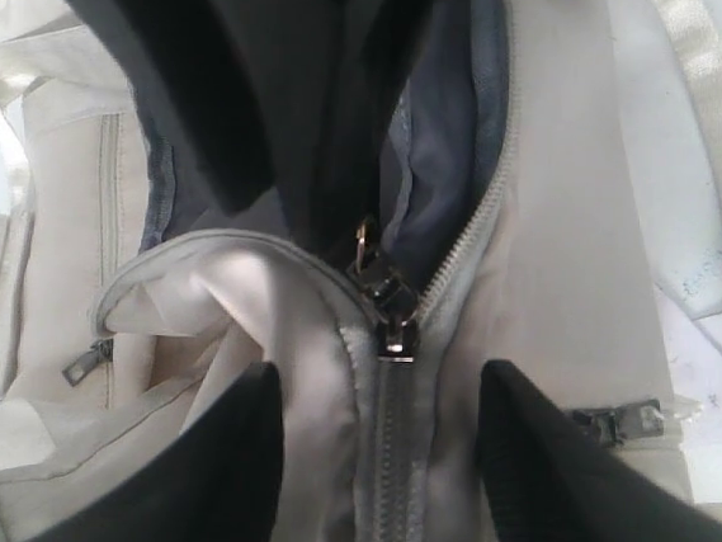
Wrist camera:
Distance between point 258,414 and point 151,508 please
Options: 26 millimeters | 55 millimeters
26 millimeters
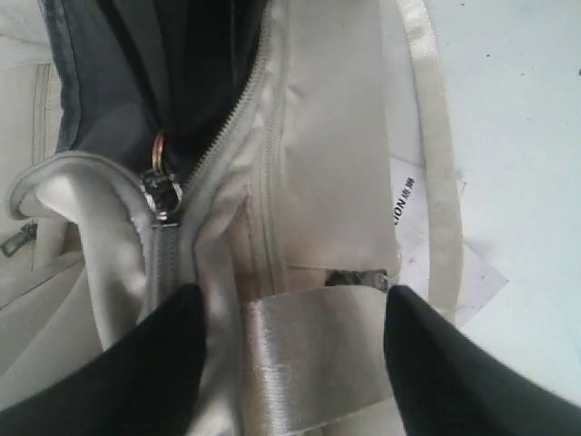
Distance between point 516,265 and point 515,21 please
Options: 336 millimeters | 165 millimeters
165 millimeters
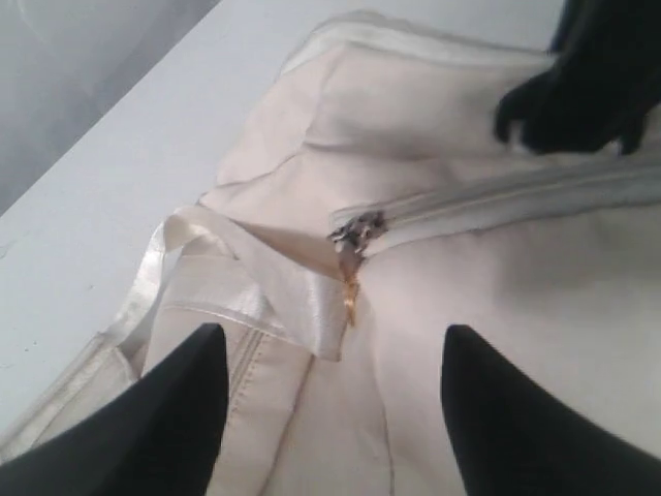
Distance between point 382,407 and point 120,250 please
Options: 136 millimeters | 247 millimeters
247 millimeters
